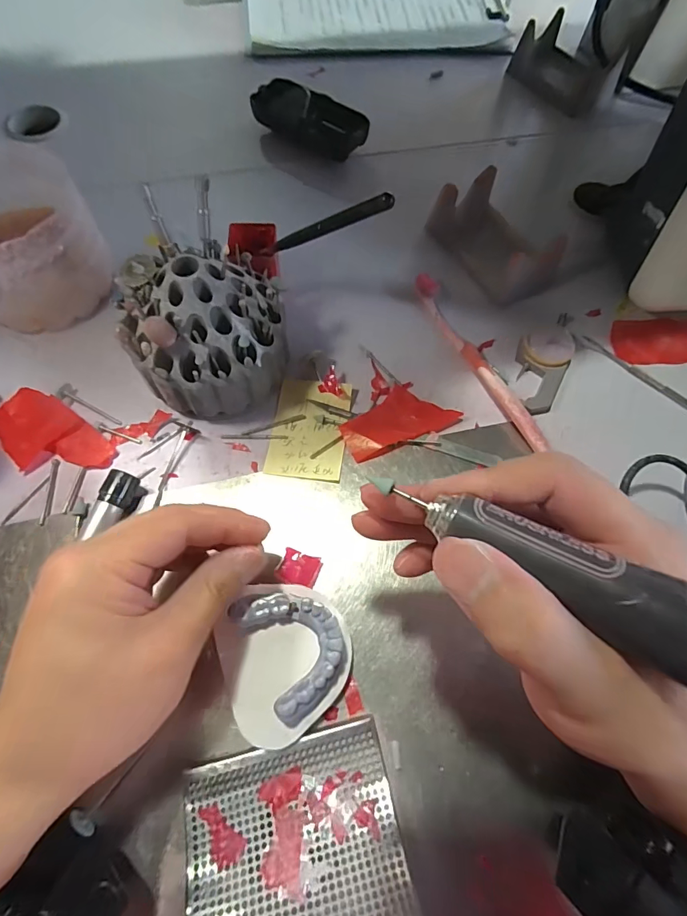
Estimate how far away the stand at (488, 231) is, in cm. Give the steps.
Edges: (444, 184), (547, 286)
Real size ≈ 11.9 cm
Apparent size = √((547 - 444)² + (286 - 184)²) = 145 px
Focal length ≈ 440 px
Distance from the camera = focal length · real size / apparent size = 440 · 11.9 / 145 = 36.1 cm
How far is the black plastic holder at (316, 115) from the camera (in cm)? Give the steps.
Edges: (252, 93), (363, 145)
Real size ≈ 11.5 cm
Apparent size = √((363 - 252)² + (145 - 93)²) = 123 px
Distance from the camera = focal length · real size / apparent size = 440 · 11.5 / 123 = 41.1 cm
